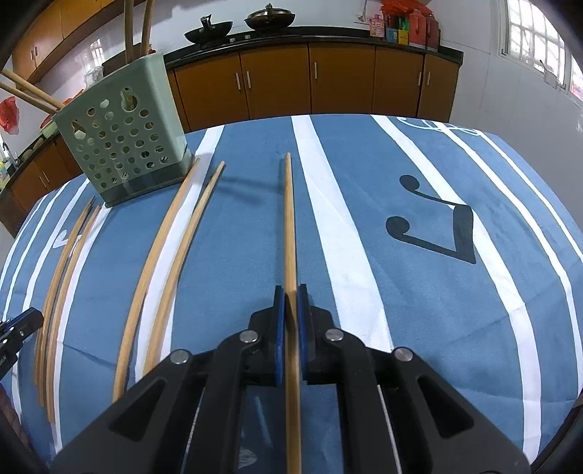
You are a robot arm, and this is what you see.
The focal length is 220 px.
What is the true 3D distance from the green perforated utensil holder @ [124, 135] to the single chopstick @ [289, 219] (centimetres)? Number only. 18.3
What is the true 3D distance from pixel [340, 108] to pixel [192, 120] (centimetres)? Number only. 91.0
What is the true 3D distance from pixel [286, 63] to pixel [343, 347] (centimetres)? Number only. 133.5
